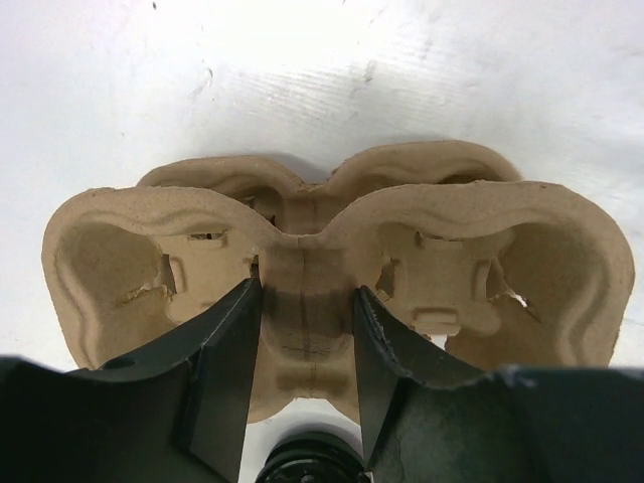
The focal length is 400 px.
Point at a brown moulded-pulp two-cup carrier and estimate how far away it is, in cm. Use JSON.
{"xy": [501, 264], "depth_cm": 16.4}
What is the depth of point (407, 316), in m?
0.181
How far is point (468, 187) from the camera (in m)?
0.122
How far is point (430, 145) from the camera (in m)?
0.189
